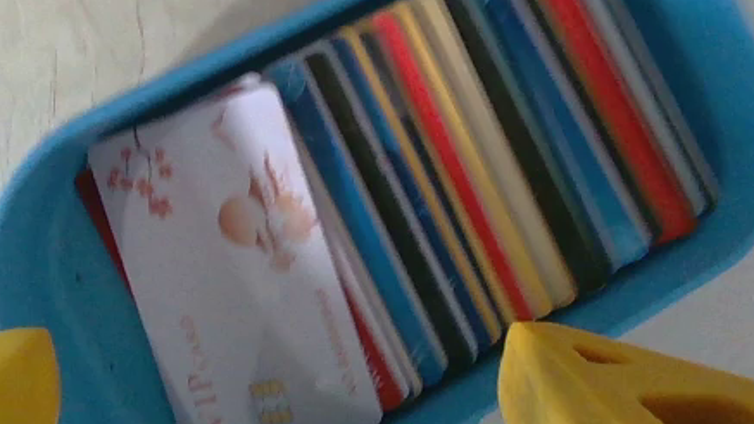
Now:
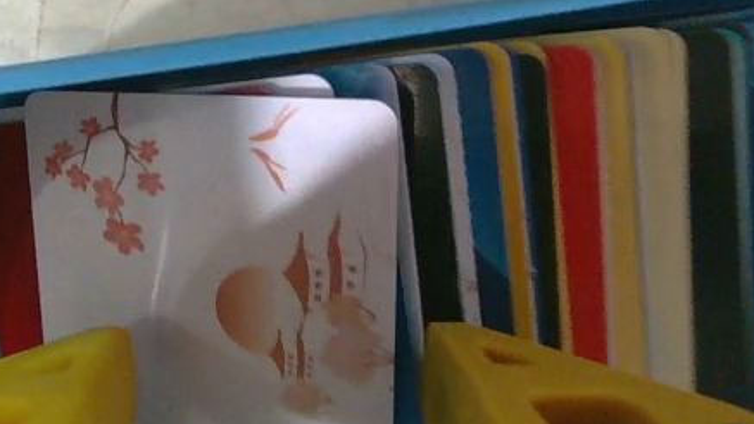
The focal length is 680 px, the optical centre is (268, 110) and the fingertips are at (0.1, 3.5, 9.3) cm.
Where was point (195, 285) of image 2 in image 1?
[205, 220]
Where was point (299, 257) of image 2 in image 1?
[253, 183]
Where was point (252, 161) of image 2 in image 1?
[214, 140]
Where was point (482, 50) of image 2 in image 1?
[345, 36]
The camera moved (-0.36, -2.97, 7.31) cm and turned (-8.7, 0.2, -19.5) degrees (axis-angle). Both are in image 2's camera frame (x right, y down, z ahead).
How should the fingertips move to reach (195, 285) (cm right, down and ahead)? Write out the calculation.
In image 1: (205, 220)
Lens distortion: small
Corrected for the turn = (205, 220) rotated by (8.7, -0.2, 19.5) degrees = (188, 90)
Shift in y = 90 − 285 = -195 px
Pixels from centre = 90 − 110 = -20 px
Depth = (focal length × move down − pixels from centre × move ahead) / shift = (680 × (-2.97) − (-20) × 7.31) / (-195) = (-2019.6 − (-146.2)) / (-195) = -1873.4 / (-195) = 9.6 cm
Right of the camera = (x − centre x) × depth / focal length = (195 − 268) × 9.6 / 680 = -1.0 cm
Down from the camera = (y − centre y) × depth / focal length = (285 − 110) × 9.6 / 680 = 2.5 cm
From the fingertips = (right, down, depth) − fingertips = (-1.0, 2.5, 9.6) − (0.1, 3.5, 9.3) = (-1.1, -1.0, 0.3) cm
Between the fingers? maybe
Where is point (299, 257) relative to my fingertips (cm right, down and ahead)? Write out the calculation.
In image 1: (253, 183)
Lens distortion: small
Corrected for the turn = (253, 183) rotated by (8.7, -0.2, 19.5) degrees = (245, 72)
Shift in y = 72 − 257 = -185 px
Pixels from centre = 72 − 110 = -38 px
Depth = (focal length × move down − pixels from centre × move ahead) / shift = (680 × (-2.97) − (-38) × 7.31) / (-185) = (-2019.6 − (-277.78)) / (-185) = -1741.82 / (-185) = 9.4 cm
Right of the camera = (x − centre x) × depth / focal length = (299 − 268) × 9.4 / 680 = 0.4 cm
Down from the camera = (y − centre y) × depth / focal length = (257 − 110) × 9.4 / 680 = 2.0 cm
From the fingertips = (right, down, depth) − fingertips = (0.4, 2.0, 9.4) − (0.1, 3.5, 9.3) = (0.3, -1.5, 0.1) cm
Between the fingers? maybe
